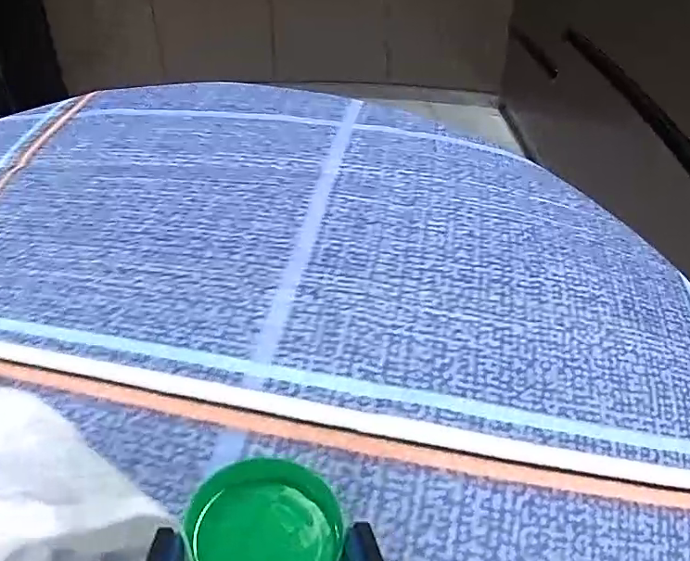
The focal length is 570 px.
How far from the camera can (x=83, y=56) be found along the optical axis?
141.2 centimetres

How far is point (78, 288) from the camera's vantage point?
173mm

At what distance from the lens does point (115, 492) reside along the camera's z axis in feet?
0.395

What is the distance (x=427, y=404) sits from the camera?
0.144 m

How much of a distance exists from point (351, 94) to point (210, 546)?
1.530 metres

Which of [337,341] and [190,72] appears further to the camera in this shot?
[190,72]

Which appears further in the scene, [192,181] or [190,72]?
[190,72]

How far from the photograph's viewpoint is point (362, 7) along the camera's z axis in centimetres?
136.0

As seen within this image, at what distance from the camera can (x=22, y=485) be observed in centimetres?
11.9

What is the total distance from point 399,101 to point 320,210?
55.36 inches

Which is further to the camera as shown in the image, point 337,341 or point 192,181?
point 192,181

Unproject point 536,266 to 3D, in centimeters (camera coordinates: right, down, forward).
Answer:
(6.6, -0.7, 18.9)

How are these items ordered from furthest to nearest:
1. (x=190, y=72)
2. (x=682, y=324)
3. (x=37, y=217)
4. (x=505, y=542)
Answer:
(x=190, y=72) > (x=37, y=217) > (x=682, y=324) > (x=505, y=542)

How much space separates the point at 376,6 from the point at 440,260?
1.365 metres

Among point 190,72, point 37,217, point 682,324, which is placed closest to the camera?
point 682,324

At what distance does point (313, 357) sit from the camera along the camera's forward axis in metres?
0.154

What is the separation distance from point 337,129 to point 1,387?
0.178 m

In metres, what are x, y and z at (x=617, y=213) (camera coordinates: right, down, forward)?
(0.463, -0.132, 0.897)

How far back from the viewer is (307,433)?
13.7cm

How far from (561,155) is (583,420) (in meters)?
1.103

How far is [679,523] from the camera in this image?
0.394 ft

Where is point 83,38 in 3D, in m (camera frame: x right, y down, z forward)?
(-0.684, -0.710, 1.374)

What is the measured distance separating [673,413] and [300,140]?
18.2 cm
